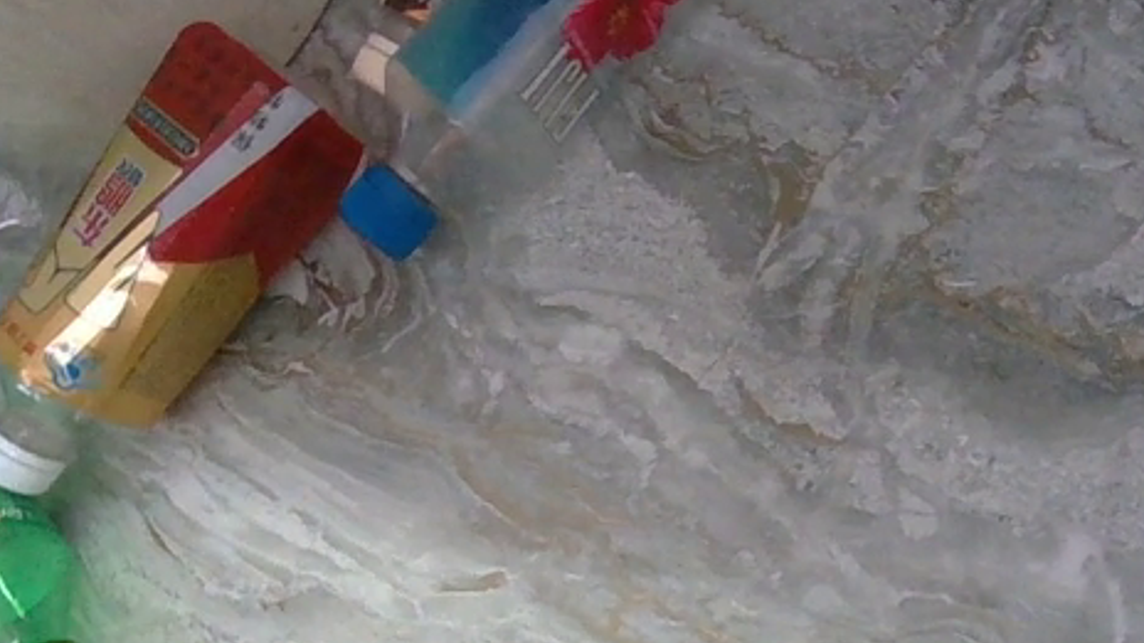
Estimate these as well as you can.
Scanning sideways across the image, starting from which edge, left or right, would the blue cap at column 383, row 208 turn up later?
right
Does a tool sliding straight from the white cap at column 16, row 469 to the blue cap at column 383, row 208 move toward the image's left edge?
no
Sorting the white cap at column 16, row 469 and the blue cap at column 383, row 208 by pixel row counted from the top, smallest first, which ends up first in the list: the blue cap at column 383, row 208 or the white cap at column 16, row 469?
the blue cap
